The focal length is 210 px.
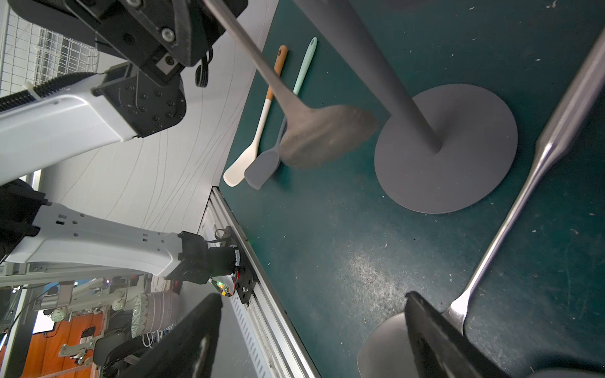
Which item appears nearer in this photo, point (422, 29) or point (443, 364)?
point (443, 364)

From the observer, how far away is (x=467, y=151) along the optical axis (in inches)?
8.70

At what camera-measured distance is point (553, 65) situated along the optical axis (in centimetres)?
18.8

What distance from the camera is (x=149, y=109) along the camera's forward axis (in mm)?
233

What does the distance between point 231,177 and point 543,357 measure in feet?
1.829

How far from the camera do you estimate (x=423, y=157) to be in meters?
0.253

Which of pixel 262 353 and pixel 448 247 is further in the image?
pixel 262 353

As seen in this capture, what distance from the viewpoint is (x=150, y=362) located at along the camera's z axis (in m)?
0.059

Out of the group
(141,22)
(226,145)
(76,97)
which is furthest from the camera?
(226,145)

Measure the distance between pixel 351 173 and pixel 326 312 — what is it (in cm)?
19.9

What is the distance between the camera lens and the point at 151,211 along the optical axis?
0.664 m

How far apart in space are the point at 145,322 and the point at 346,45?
2.968ft

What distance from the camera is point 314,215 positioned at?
36.9 centimetres

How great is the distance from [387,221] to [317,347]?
20.9 centimetres

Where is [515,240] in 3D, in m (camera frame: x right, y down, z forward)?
(0.180, 0.046, 0.186)

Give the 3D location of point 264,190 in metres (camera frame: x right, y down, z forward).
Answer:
(-0.106, 0.014, 0.500)

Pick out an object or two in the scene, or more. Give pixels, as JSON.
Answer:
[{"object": "grey blade", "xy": [320, 137]}]

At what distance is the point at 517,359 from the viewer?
173 millimetres
